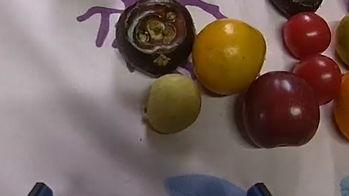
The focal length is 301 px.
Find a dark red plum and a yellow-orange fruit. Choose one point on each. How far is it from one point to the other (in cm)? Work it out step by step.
Dark red plum: pixel (280, 108), depth ≈ 12.9 cm
Yellow-orange fruit: pixel (229, 55), depth ≈ 13.7 cm
Offset across the image ≈ 3.4 cm
Depth offset = 13.7 - 12.9 = 0.8 cm
Total distance = √(offset across the image² + depth offset²) = √(3.4² + 0.8²) = 3.5 cm
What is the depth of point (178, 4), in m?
0.15
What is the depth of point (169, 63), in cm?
15.1
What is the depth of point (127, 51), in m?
0.15
